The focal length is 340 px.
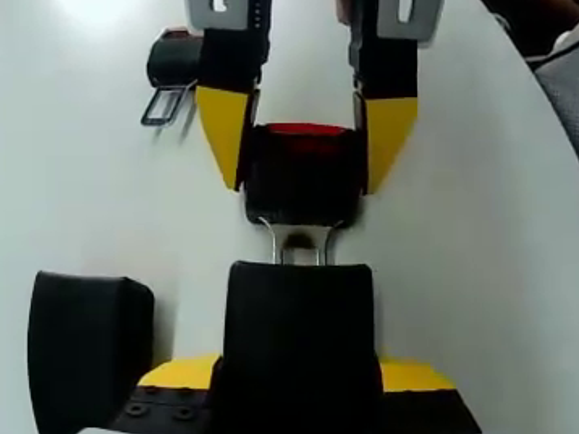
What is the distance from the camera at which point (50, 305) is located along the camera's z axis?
0.105m

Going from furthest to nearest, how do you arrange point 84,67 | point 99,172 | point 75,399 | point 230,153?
1. point 84,67
2. point 99,172
3. point 230,153
4. point 75,399

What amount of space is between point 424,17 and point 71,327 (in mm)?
173

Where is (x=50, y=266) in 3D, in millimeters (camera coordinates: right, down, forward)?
(-119, 27, 140)

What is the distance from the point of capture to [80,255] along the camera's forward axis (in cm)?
14.3

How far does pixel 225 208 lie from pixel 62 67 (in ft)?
0.705

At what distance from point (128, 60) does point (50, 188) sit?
0.383 ft

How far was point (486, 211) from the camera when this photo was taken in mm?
151

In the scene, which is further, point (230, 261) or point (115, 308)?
point (230, 261)

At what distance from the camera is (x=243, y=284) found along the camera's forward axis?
0.111m

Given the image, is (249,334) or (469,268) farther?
(469,268)

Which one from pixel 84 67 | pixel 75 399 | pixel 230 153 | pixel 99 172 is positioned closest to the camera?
pixel 75 399

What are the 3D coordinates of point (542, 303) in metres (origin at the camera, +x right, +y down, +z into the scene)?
(0.120, 0.044, 0.127)

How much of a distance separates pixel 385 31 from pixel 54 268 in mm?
181

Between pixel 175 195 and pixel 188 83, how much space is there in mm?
78

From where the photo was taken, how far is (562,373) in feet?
0.359

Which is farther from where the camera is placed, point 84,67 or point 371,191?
point 84,67

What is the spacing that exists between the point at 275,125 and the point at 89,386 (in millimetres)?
127

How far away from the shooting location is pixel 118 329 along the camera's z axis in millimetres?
106

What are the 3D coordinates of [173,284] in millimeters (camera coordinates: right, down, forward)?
(-49, 29, 137)

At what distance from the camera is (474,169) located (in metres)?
0.164

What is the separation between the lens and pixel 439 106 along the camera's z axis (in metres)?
0.186

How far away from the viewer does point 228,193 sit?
0.159 metres
